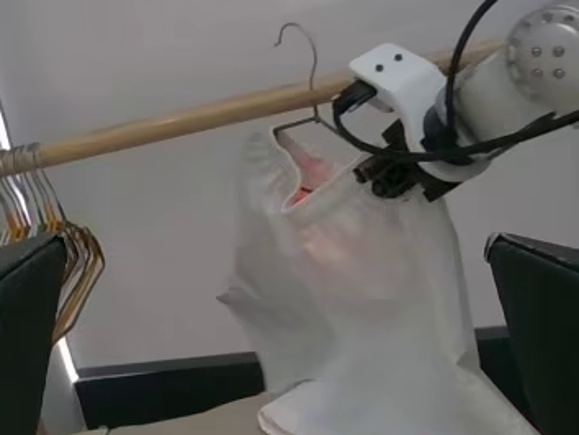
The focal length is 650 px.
The wooden rail @ [166, 126] lies at roughly 0.664 metres from the camera.
The spot at pixel [519, 103] lies at roughly 0.392 metres from the camera.
Along the viewing axis, the spot at pixel [290, 432] lies beyond the spot at pixel [501, 94] by 0.211 metres.
From the camera's viewpoint, the closer of the spot at pixel [555, 8] and the spot at pixel [234, 417] is the spot at pixel [555, 8].
Straight-line distance, the wooden rail @ [166, 126] to the spot at pixel [519, 103]: 0.378 metres.
